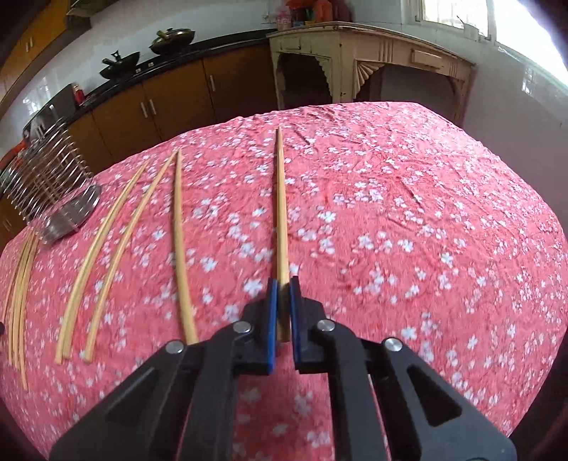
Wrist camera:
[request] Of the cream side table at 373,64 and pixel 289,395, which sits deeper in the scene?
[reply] The cream side table at 373,64 is the farther one.
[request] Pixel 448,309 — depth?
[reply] It's 10.4cm away.
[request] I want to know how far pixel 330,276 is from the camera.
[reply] Close to 13.1cm.
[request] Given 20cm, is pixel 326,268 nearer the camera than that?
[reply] yes
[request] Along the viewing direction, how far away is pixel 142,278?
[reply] Somewhere near 13.9cm.
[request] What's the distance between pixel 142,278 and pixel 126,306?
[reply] Around 2.6cm.
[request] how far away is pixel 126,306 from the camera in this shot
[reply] Roughly 12.4cm from the viewpoint.
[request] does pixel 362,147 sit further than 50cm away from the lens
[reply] no
